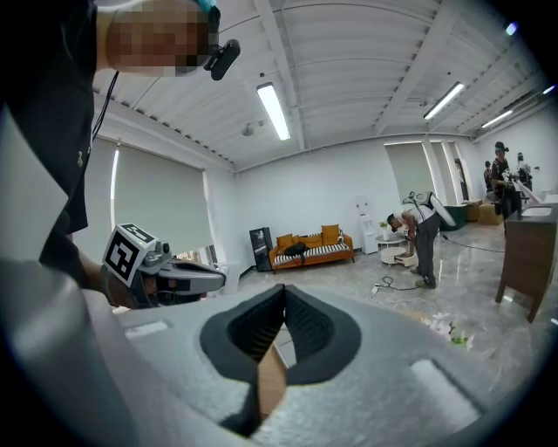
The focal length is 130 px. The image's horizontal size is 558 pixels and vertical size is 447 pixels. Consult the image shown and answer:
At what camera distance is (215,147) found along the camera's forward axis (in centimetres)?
249.6

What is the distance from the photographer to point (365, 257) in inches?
99.58

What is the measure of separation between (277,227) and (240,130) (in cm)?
238.8

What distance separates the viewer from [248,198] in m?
3.561

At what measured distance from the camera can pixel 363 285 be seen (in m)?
1.638

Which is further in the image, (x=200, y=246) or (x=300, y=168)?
(x=300, y=168)

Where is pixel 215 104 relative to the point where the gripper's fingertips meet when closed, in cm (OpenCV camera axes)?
(-96.3, -176.6, 134.8)

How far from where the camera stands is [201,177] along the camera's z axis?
2.618m

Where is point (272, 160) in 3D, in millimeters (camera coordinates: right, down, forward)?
(-231, -1550, 3230)

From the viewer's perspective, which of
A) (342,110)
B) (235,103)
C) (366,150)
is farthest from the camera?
(366,150)

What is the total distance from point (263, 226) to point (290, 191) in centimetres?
116.4

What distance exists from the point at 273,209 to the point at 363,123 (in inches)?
123.22

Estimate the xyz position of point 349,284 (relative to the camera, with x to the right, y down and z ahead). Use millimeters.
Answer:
(1038, 981, 1772)

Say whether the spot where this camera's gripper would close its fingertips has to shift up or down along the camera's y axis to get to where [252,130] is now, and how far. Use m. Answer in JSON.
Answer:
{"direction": "up", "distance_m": 1.477}

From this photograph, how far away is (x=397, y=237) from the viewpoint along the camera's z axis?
1836mm

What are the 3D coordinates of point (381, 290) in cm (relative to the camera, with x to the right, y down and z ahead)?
(131.8, 92.5, 136.9)

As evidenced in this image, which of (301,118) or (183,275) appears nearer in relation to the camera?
(183,275)

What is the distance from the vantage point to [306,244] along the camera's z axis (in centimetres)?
295.3

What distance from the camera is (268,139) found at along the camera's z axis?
2699 mm

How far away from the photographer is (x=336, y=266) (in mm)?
2516

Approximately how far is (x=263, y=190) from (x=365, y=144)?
3037 millimetres

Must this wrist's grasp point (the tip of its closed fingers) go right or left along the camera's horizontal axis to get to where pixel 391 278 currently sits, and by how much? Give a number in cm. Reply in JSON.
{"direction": "right", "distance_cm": 163.0}

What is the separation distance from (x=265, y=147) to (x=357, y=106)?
221.9 cm

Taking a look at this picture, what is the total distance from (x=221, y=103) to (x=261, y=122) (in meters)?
0.828

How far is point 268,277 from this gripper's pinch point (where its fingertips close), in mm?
2909

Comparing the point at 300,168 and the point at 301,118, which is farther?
the point at 300,168

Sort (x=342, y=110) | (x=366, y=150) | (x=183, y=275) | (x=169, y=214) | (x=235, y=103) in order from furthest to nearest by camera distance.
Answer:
(x=366, y=150) → (x=342, y=110) → (x=169, y=214) → (x=235, y=103) → (x=183, y=275)
